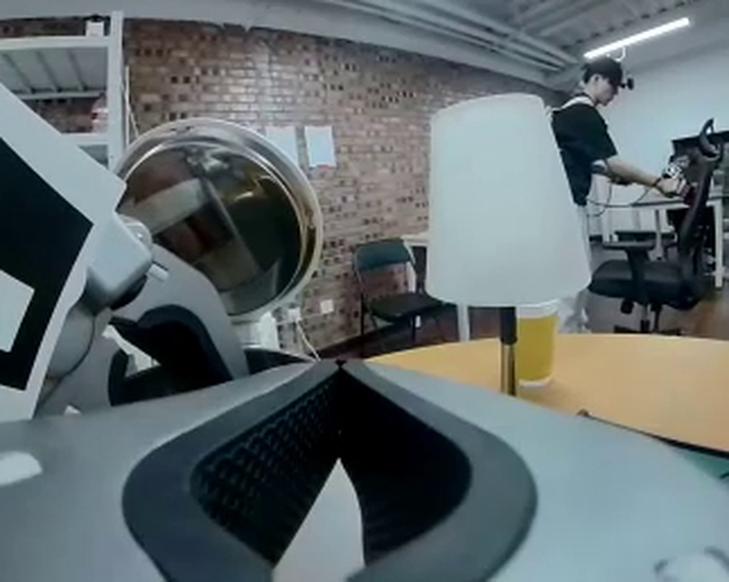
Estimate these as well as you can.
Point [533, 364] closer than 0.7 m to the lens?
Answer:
yes
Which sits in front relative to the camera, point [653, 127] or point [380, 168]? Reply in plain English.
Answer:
Point [380, 168] is nearer the lens.
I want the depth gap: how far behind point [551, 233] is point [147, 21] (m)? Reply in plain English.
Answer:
Point [147, 21] is 1.18 m farther back.
